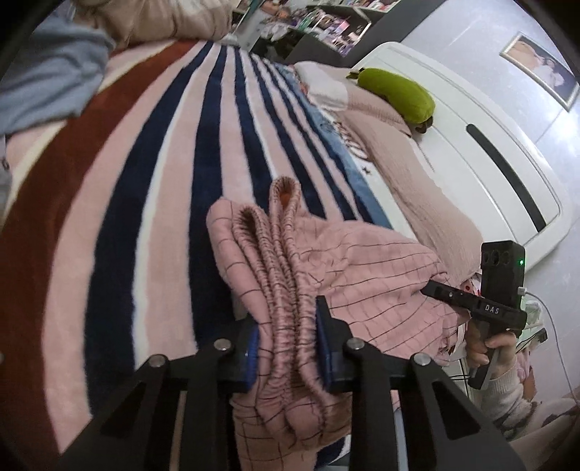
What depth would a depth sensor at the camera report for the spot at pixel (214, 324)? Don't use digits. Answer: one hundred thirty-five millimetres
Next, the distance between the spot at pixel (207, 317) and the spot at pixel (168, 316). Don't use digits. Answer: twenty-seven millimetres
Give me the direct distance from the spot at pixel (214, 324) to the spot at pixel (282, 232). Don't use digits. Answer: seventy-five millimetres
Checking: how far is the spot at pixel (204, 104) from my camera right now? Don't use digits. Answer: two hundred ninety-five millimetres
What's farther from the viewpoint: the spot at pixel (282, 232) or the spot at pixel (196, 143)? Answer: the spot at pixel (196, 143)
Which is closest to the camera between the spot at pixel (216, 60) and the spot at pixel (168, 316)? Answer: the spot at pixel (168, 316)
The spot at pixel (216, 60) is how far from the spot at pixel (196, 143)? Don't use digits. Answer: five hundred seventy millimetres
Tell me the distance from the camera to the spot at pixel (207, 317). Don't use digits. Answer: one hundred thirty-five millimetres
